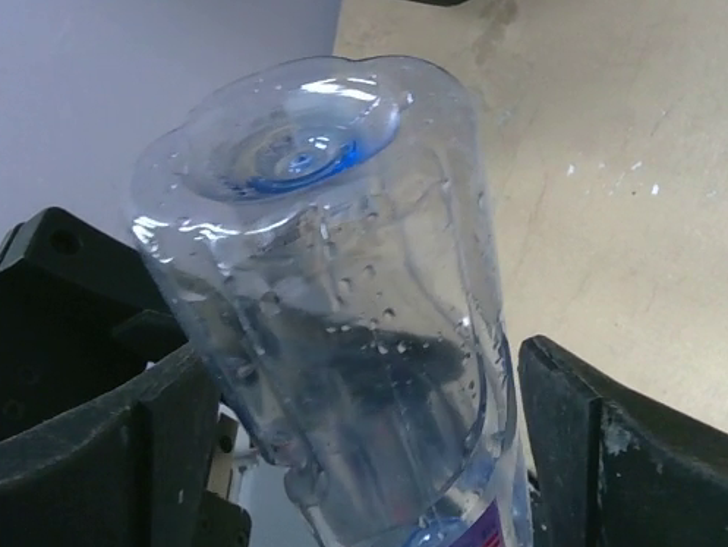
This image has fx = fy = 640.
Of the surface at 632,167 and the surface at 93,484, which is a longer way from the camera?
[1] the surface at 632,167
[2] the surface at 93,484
1

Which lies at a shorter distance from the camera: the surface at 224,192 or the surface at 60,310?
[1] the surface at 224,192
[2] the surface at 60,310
1

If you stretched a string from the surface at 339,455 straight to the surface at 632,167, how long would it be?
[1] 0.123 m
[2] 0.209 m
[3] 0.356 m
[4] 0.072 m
3

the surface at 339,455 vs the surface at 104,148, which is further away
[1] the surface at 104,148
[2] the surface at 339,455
1

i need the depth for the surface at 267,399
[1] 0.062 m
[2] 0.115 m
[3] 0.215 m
2

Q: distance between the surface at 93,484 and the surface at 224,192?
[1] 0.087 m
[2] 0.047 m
2

